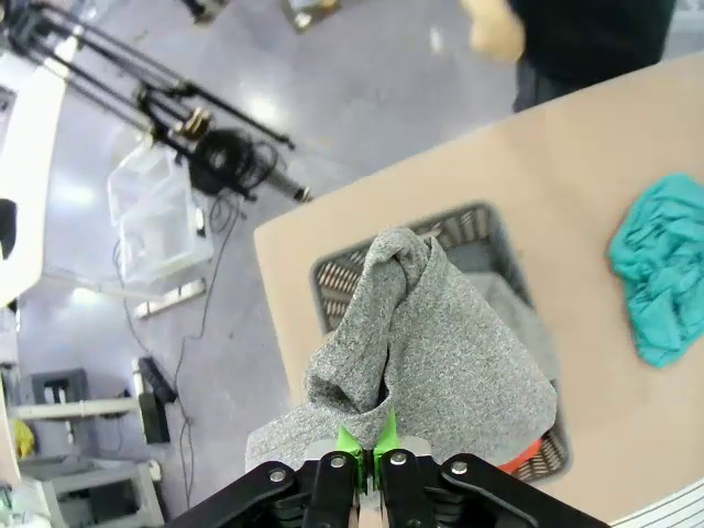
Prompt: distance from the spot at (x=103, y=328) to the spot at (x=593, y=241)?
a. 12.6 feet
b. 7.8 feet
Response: b

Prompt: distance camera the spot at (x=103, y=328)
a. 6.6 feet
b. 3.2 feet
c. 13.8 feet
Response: a

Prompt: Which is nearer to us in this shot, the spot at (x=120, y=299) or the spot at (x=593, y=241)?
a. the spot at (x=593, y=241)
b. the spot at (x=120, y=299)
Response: a

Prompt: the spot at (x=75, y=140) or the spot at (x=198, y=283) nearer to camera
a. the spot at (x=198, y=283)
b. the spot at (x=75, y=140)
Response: a

